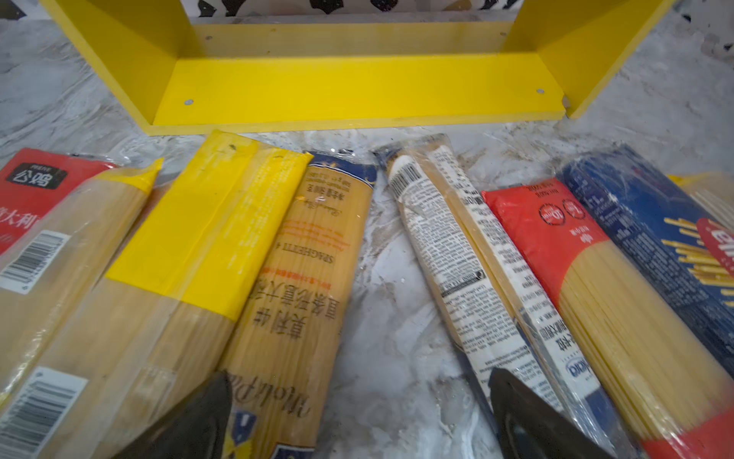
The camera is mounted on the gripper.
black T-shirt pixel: Not visible
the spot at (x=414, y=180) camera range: 22.8 cm
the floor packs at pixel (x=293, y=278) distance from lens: 18.5 cm
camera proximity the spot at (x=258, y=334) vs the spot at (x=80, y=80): The spot at (x=258, y=334)
